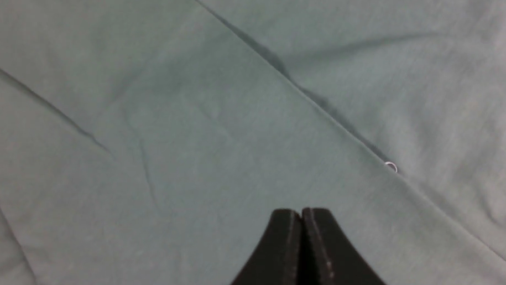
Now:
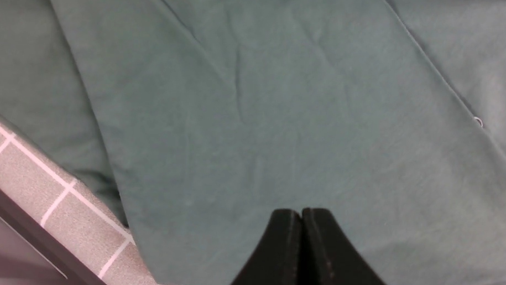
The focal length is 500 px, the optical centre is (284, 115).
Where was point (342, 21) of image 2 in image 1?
[237, 94]
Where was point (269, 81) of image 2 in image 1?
[178, 169]
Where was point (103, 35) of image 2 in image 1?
[11, 158]
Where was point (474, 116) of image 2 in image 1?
[385, 161]
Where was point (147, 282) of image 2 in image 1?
out of view
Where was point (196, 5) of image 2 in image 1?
[93, 109]
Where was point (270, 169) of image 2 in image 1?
[197, 258]
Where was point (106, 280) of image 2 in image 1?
out of view
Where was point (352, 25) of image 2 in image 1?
[247, 96]
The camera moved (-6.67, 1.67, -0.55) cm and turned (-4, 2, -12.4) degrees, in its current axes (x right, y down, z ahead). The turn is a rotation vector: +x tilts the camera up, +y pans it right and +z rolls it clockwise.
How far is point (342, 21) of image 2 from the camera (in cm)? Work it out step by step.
Match in image 1: (237, 94)
Lens distortion: small
With the camera's turn undone = (237, 94) rotated by (4, -2, 12.4) degrees = (229, 47)
Parallax in x = 229 - 342 = -113 px
Pixels from centre = 229 - 284 = -55 px
Depth = (focal length * move right - pixels from centre * move ahead) / parallax = (500 * (-6.67) - (-55) * (-0.55)) / (-113) = (-3335 - 30.25) / (-113) = -3365.25 / (-113) = 29.8 cm
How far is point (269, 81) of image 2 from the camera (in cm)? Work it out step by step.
Match in image 1: (178, 169)
Lens distortion: small
With the camera's turn undone = (178, 169) rotated by (4, -2, 12.4) degrees = (155, 108)
Parallax in x = 155 - 269 = -114 px
Pixels from centre = 155 - 284 = -129 px
Depth = (focal length * move right - pixels from centre * move ahead) / parallax = (500 * (-6.67) - (-129) * (-0.55)) / (-114) = (-3335 - 70.95) / (-114) = -3405.95 / (-114) = 29.9 cm
